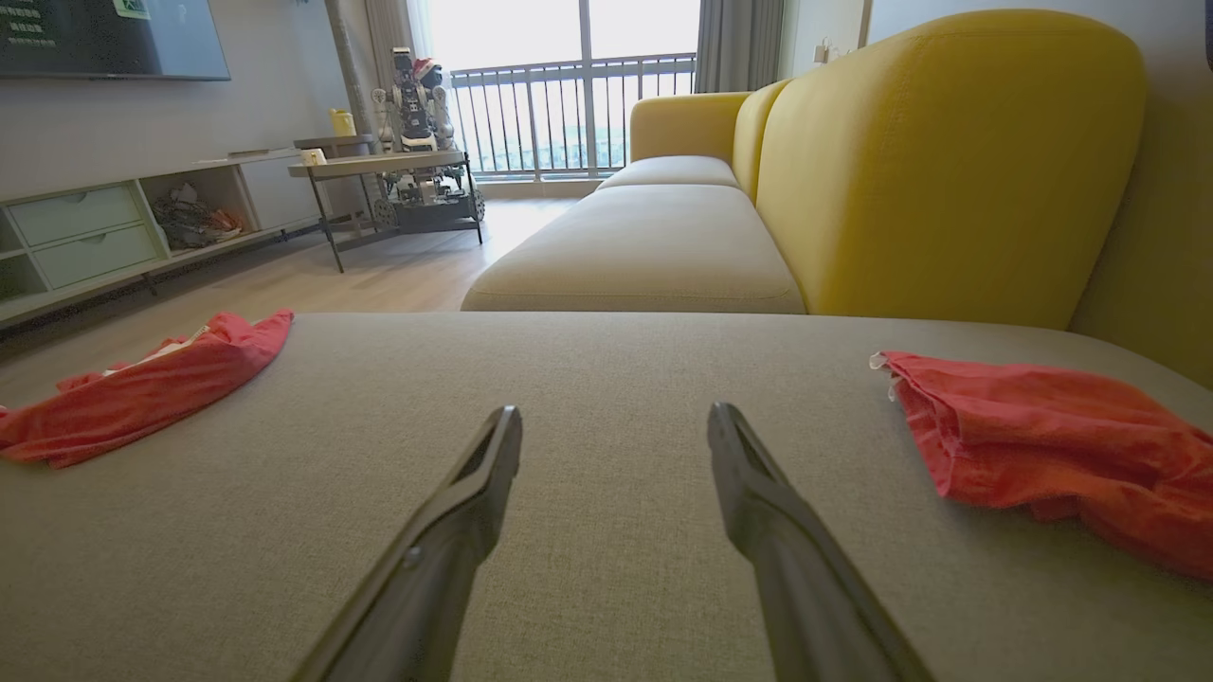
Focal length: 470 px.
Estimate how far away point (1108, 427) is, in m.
0.208
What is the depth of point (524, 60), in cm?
373.5
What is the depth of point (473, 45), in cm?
375.6
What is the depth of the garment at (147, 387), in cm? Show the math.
Physical size ~ 5.3 cm
Edges: (137, 363), (164, 426)
Size in the image = sqrt((164 - 137)**2 + (426 - 363)**2) = 69 px
Distance = focal length * physical size / size in the image = 470 * 5.3 / 69 = 36.1 cm
